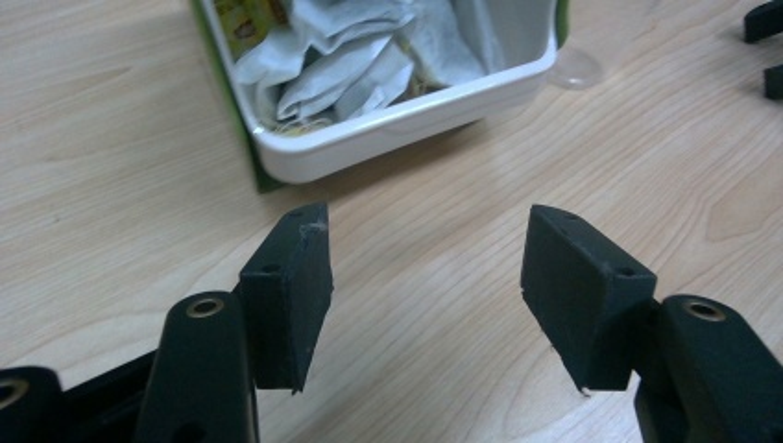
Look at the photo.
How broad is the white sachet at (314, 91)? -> Approximately 0.015 m.
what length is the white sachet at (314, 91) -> Approximately 0.052 m.
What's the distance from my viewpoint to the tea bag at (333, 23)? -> Approximately 0.155 m.
